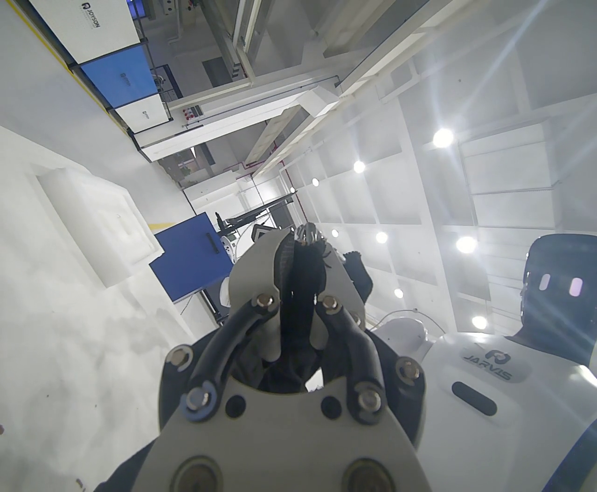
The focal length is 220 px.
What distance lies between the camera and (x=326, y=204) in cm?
692.6

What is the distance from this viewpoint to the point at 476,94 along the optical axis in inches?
113.24

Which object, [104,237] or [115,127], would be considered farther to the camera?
[115,127]

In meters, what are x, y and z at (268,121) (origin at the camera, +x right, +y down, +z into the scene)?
(-0.460, -3.613, 6.156)

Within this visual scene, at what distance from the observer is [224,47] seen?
4704 mm

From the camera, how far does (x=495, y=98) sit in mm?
2720

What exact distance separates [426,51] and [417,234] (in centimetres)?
314.5

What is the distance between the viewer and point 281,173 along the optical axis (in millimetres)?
7870

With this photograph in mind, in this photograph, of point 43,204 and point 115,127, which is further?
point 115,127

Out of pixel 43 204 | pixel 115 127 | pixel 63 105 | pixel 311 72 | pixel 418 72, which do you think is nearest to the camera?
pixel 43 204

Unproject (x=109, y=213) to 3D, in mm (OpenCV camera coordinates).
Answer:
(-345, -72, 422)

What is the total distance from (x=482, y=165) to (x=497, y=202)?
0.63 m

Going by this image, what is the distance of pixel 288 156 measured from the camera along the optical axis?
7.49 metres

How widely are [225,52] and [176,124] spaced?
6.697ft

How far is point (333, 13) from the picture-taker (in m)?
3.62

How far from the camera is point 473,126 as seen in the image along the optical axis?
309.1 centimetres

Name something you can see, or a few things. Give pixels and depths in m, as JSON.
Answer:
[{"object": "tray", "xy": [93, 219], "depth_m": 0.350}]

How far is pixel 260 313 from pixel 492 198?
183.82 inches
